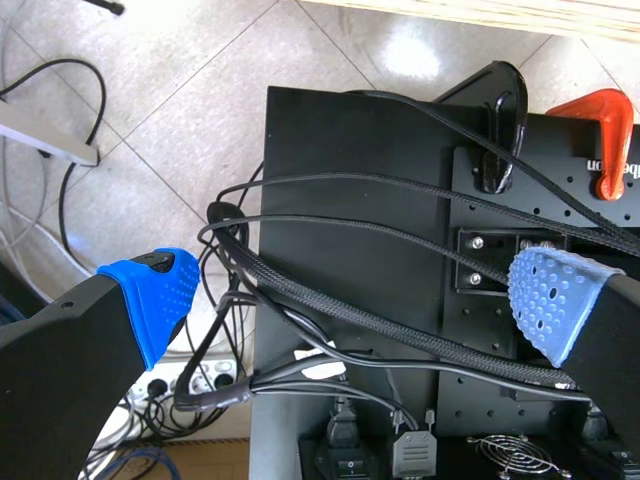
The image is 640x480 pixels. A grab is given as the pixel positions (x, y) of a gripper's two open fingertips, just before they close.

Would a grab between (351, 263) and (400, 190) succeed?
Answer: No

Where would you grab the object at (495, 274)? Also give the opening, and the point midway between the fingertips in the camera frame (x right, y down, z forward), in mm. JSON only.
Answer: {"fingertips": [[340, 240], [349, 202]], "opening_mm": 26, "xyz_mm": [15, -18, 262]}

